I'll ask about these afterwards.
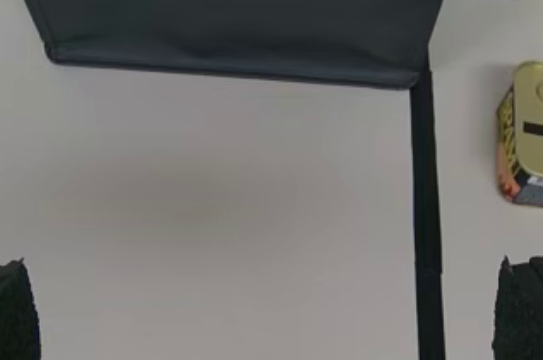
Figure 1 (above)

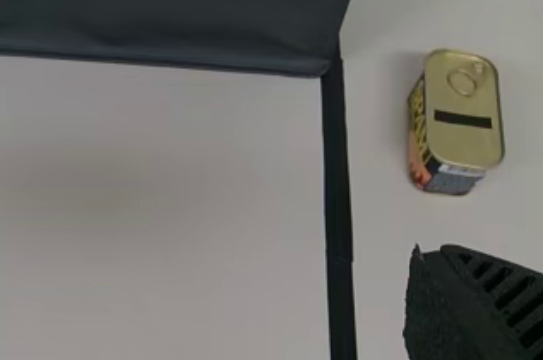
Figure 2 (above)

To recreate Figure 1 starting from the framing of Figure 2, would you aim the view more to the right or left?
left
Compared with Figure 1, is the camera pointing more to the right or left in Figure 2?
right
